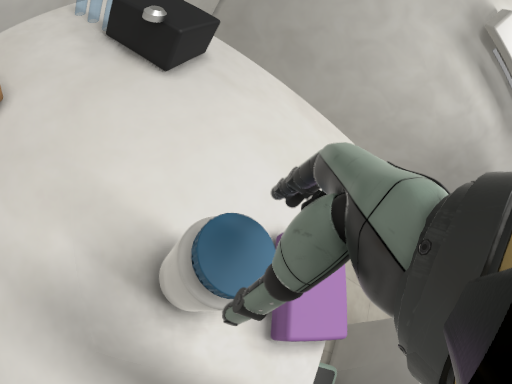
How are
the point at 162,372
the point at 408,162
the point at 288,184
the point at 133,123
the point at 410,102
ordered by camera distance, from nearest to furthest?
1. the point at 288,184
2. the point at 162,372
3. the point at 133,123
4. the point at 410,102
5. the point at 408,162

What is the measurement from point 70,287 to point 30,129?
322 mm

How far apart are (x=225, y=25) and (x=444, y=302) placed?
9.087 feet

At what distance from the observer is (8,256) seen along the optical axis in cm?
21.2

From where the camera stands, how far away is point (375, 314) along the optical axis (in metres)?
1.622

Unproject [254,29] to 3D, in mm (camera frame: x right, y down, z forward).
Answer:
(-15, -1679, 2045)

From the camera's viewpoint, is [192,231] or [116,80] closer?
[192,231]

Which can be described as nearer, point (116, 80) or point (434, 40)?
point (116, 80)

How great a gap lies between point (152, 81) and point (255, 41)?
2087 mm

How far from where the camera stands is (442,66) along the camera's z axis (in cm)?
155.5

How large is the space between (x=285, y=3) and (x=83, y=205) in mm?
2390

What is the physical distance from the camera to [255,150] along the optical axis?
0.594 m

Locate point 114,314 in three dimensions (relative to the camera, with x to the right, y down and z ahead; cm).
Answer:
(-21.2, 18.3, 27.7)

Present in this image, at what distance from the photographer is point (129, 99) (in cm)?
46.6

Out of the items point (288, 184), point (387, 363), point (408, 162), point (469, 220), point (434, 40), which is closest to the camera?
point (469, 220)

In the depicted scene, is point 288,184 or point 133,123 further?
point 133,123

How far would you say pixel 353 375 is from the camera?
992 millimetres

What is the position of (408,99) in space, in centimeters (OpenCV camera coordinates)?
(157.3, -95.4, 195.7)

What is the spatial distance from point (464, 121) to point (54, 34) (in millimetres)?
3202

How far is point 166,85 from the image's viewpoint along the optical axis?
1.785 ft

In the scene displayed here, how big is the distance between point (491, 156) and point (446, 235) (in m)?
3.361

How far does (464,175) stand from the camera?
2169 millimetres

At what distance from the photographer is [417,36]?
4.884 feet
